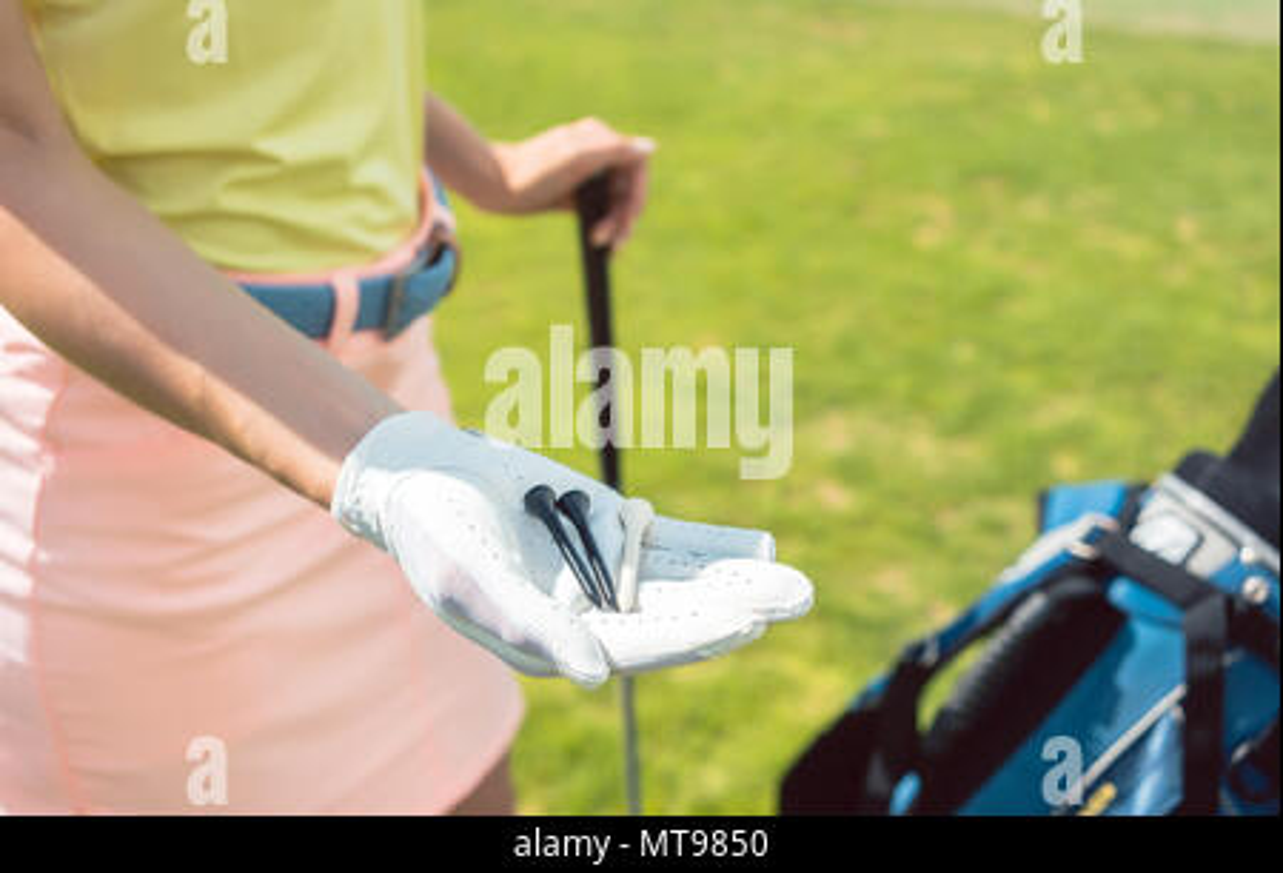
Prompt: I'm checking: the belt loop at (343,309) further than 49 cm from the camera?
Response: Yes

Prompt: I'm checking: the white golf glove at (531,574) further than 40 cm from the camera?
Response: Yes

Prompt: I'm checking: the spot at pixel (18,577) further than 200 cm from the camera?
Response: No

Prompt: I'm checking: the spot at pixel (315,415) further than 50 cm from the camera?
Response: Yes

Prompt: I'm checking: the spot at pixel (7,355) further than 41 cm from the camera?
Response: Yes

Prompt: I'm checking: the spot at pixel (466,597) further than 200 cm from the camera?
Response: No

